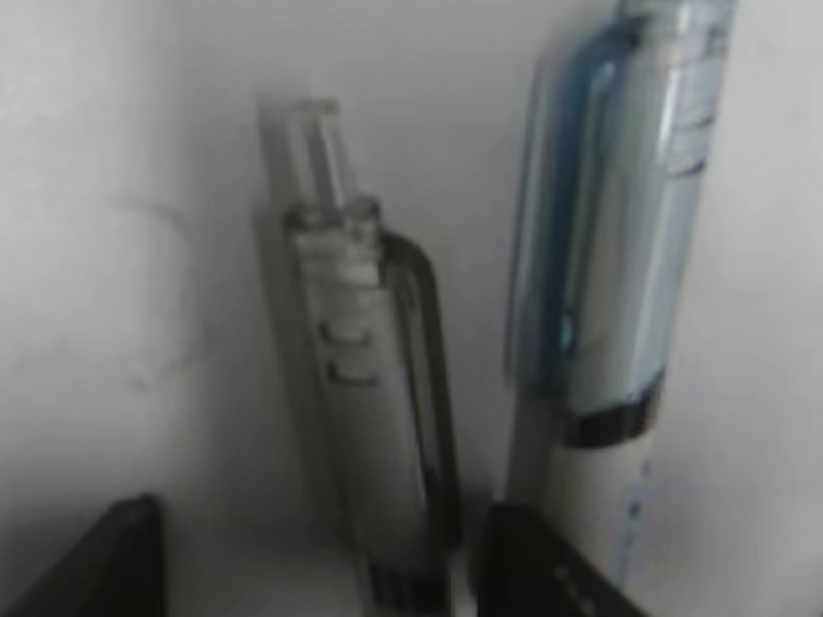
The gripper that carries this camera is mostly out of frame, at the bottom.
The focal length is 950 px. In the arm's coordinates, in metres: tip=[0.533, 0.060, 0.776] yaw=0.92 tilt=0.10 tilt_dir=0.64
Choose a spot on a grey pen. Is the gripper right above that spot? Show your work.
Grey pen: pixel (384, 415)
Going straight down, the gripper lands at: (312, 566)
Offset right in the image: about 0.007 m
Offset up in the image: about 0.027 m
Image right, in the arm's axes = (cos(yaw), sin(yaw)) = (cos(0.92), sin(0.92)) = (0.606, 0.796)
Image up, in the arm's axes = (-sin(yaw), cos(yaw)) = (-0.796, 0.606)
Move = offset right * image right + offset up * image up = 0.007 * (0.606, 0.796) + 0.027 * (-0.796, 0.606) = (-0.017, 0.022) m
New position = tip + move = (0.533, 0.060) + (-0.017, 0.022) = (0.516, 0.082) m
Distance to move = sqrt((-0.017)^2 + 0.022^2) = 0.028 m
Lined up (within 0.02 m)? 0.028 >= 0.02, so no
